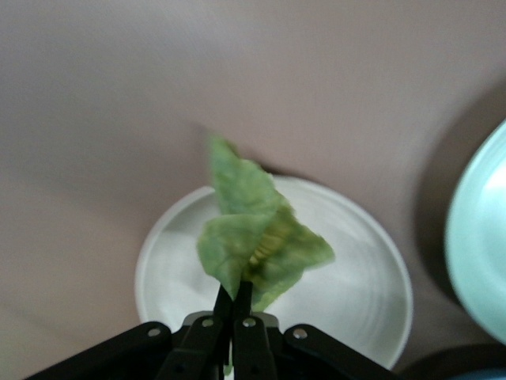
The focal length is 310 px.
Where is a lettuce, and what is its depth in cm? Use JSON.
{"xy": [254, 237], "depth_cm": 15.0}
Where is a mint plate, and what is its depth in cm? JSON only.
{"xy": [482, 246], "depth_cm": 20.9}
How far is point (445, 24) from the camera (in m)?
0.184
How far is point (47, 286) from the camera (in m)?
0.275
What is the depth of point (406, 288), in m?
0.212
